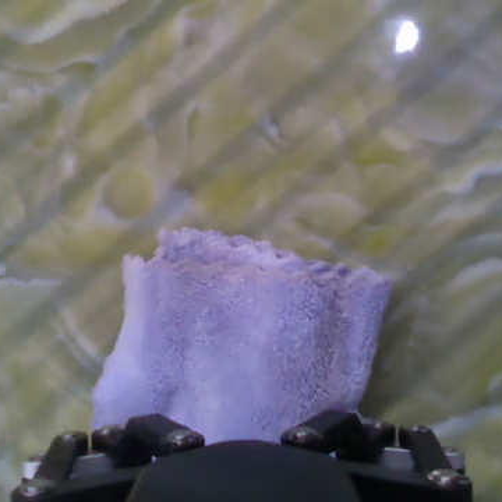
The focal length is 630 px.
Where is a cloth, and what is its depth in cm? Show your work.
Position in the image: (243, 354)
Opposite edges: (124, 321), (367, 378)
Span in the image = sqrt((367 - 124)^2 + (378 - 321)^2) = 250 px
Actual span: about 12.6 cm
Distance from the camera = focal length * actual span / span in the image = 630 * 12.6 / 250 = 31.8 cm
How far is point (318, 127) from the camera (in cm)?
34.2
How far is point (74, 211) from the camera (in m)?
0.34
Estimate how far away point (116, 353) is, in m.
0.32
